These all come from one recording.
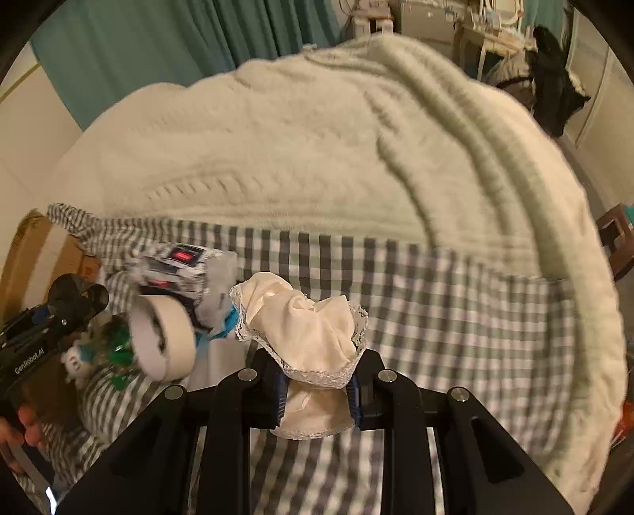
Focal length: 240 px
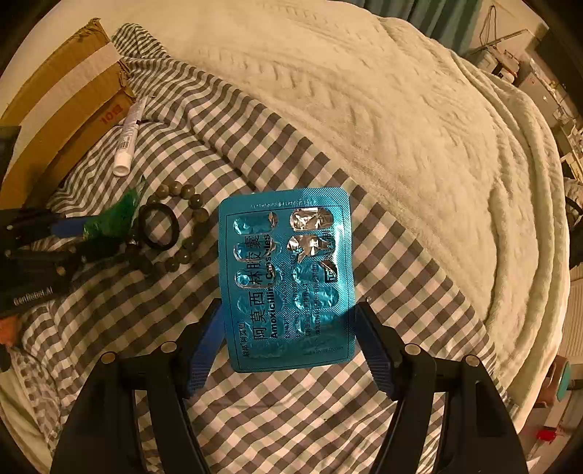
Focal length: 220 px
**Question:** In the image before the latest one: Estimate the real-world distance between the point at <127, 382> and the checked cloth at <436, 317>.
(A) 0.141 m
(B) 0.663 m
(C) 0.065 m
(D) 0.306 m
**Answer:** (D)

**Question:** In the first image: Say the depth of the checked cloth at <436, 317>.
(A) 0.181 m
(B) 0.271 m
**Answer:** (A)

